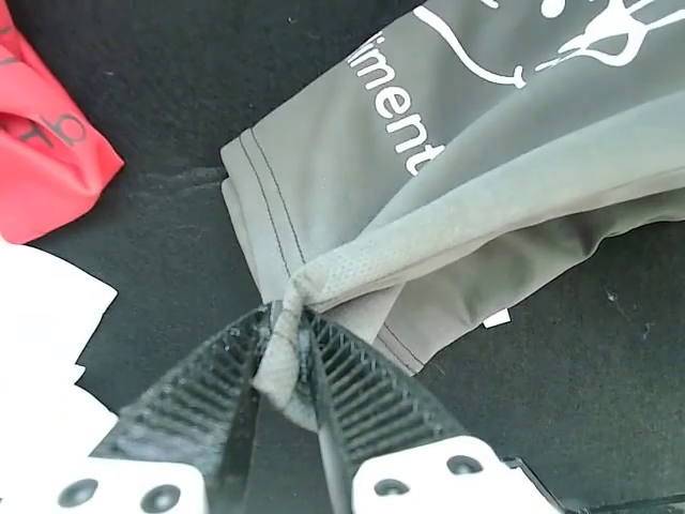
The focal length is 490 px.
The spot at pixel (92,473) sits 7.2 centimetres from the camera.
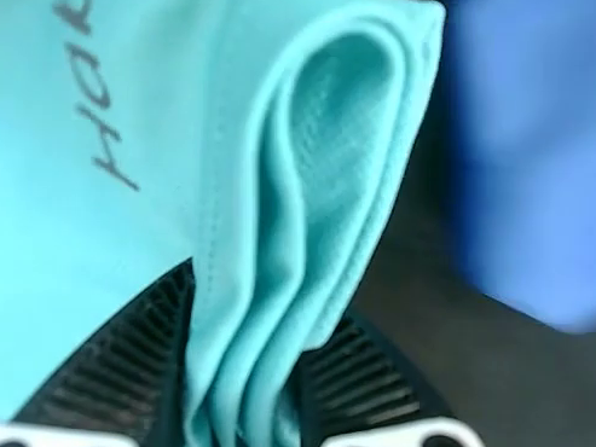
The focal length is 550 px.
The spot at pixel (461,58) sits 15.6 centimetres from the camera.
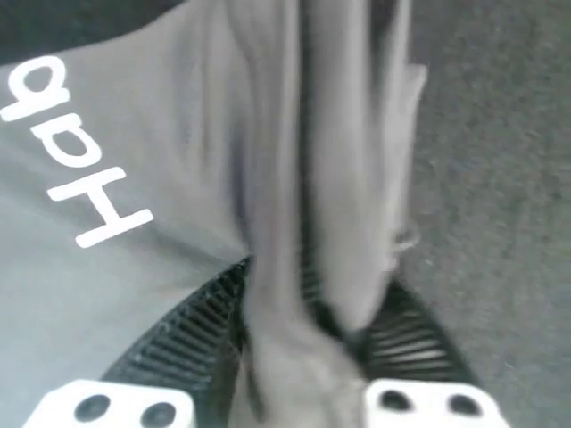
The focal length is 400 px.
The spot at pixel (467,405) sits 7.8 centimetres from the camera.
